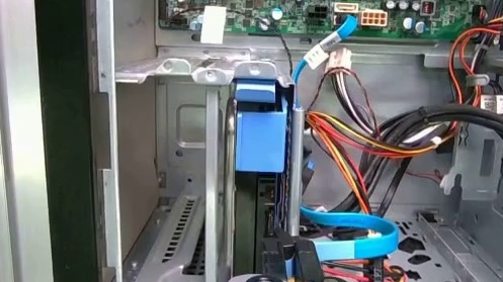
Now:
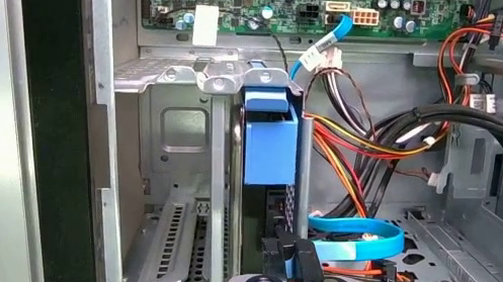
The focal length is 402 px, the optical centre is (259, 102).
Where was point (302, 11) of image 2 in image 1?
[310, 12]
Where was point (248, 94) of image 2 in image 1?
[239, 85]
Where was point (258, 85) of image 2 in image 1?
[248, 77]
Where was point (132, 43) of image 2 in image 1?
[149, 43]
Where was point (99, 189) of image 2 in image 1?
[101, 170]
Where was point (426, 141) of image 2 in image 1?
[433, 140]
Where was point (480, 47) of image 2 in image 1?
[492, 47]
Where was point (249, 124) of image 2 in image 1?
[239, 114]
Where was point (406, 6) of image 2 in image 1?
[415, 7]
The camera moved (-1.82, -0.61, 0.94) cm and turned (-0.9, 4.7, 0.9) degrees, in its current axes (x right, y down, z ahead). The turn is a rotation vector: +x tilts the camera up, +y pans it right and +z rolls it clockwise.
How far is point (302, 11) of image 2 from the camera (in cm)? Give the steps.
Match in image 1: (310, 12)
Lens distortion: small
Corrected for the turn = (310, 12) rotated by (0.9, -4.7, -0.9) degrees = (275, 5)
Disparity in x = 275 − 302 = -27 px
Pixels from centre = 275 − 259 = 16 px
Depth = (focal length × move right − pixels from centre × move ahead) ÷ disparity = (402 × (-1.82) − 16 × 0.94) ÷ (-27) = (-731.64 − 15.04) ÷ (-27) = -746.68 ÷ (-27) = 27.7 cm
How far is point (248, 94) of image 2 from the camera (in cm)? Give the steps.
Match in image 1: (239, 85)
Lens distortion: small
Corrected for the turn = (239, 85) rotated by (0.9, -4.7, -0.9) degrees = (205, 79)
Disparity in x = 205 − 248 = -43 px
Pixels from centre = 205 − 259 = -54 px
Depth = (focal length × move right − pixels from centre × move ahead) ÷ disparity = (402 × (-1.82) − (-54) × 0.94) ÷ (-43) = (-731.64 − (-50.76)) ÷ (-43) = -680.88 ÷ (-43) = 15.8 cm
